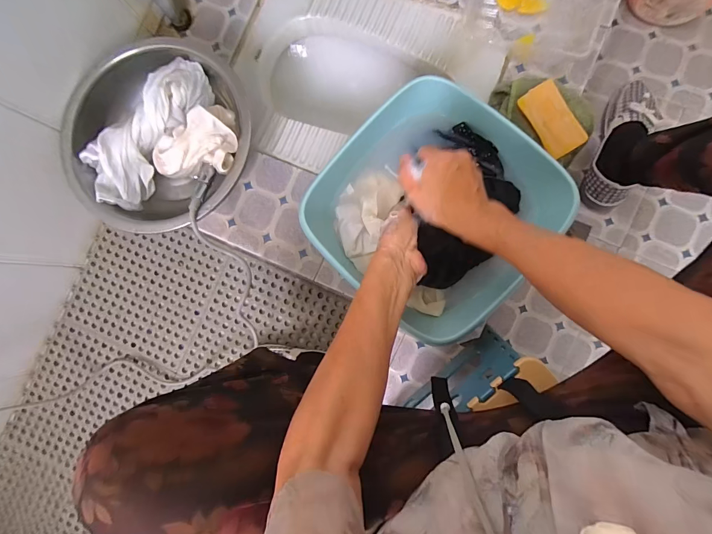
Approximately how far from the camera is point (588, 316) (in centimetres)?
31.8

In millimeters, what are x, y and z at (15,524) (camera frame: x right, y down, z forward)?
(-769, 582, 811)

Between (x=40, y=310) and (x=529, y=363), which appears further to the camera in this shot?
(x=40, y=310)

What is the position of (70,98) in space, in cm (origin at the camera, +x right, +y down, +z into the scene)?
(-48.6, -28.7, 61.2)

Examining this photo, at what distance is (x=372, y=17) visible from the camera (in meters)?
0.68

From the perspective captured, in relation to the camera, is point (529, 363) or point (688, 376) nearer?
point (688, 376)

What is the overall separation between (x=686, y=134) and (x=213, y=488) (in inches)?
27.66

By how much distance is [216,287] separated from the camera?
77.3 centimetres

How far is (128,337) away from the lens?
0.79 meters

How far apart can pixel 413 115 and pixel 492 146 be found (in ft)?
0.44

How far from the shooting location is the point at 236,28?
2.311 feet

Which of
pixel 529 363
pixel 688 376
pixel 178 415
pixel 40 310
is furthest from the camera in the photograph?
pixel 40 310

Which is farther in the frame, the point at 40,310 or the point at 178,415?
the point at 40,310

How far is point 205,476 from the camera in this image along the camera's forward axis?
0.31 m

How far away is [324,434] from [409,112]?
0.48 meters

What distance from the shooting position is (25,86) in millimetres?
558

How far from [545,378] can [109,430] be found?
19.60 inches

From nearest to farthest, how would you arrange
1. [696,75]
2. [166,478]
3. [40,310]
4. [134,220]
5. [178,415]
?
[166,478]
[178,415]
[134,220]
[696,75]
[40,310]

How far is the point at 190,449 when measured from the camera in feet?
1.02

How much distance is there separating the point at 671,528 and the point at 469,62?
699 millimetres

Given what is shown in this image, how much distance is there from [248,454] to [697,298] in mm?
394

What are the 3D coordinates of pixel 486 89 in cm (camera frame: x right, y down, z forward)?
(23.5, -32.0, 64.8)

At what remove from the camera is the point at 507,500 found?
220 mm
